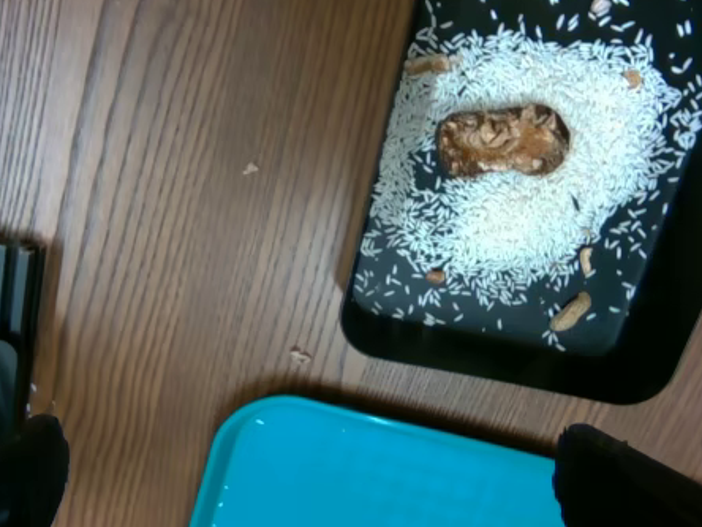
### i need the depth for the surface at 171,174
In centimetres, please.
28 centimetres

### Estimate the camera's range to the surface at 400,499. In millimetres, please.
349 millimetres

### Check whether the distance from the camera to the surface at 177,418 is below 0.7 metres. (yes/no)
yes

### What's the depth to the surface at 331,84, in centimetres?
28 centimetres

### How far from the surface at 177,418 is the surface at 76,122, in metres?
0.19 metres

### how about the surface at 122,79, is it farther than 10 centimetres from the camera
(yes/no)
yes

